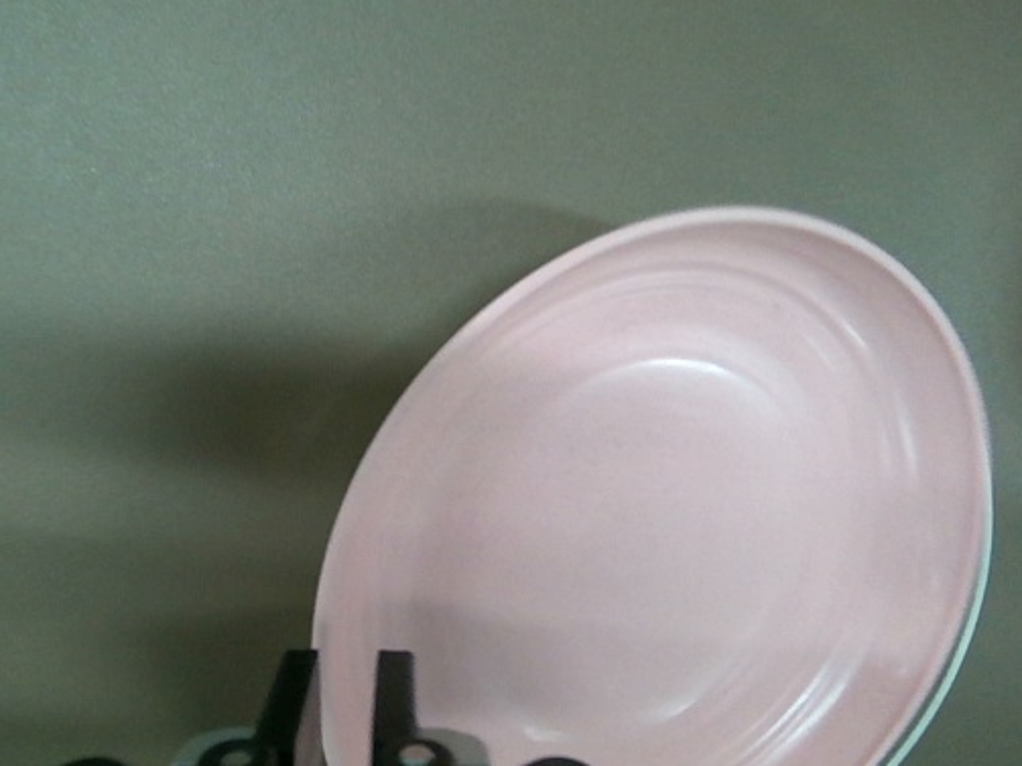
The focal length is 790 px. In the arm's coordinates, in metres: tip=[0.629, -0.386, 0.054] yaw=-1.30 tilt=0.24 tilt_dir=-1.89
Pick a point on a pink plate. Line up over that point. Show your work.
Pink plate: at (667, 519)
Where the gripper would land: (338, 664)
Gap right in the image ≈ 0.086 m
Gap up in the image ≈ 0.023 m
Image right, in the arm's axes = (cos(yaw), sin(yaw)) = (cos(-1.30), sin(-1.30)) = (0.267, -0.964)
Image up, in the arm's axes = (-sin(yaw), cos(yaw)) = (0.964, 0.267)
Move = gap right * image right + gap up * image up = 0.086 * (0.267, -0.964) + 0.023 * (0.964, 0.267) = (0.045, -0.077) m
Target = tip + move = (0.629, -0.386) + (0.045, -0.077) = (0.674, -0.463) m
Length of the move = sqrt(0.045^2 + (-0.077)^2) = 0.089 m
Already lined up (within 0.02 m)? 0.089 >= 0.02, so no
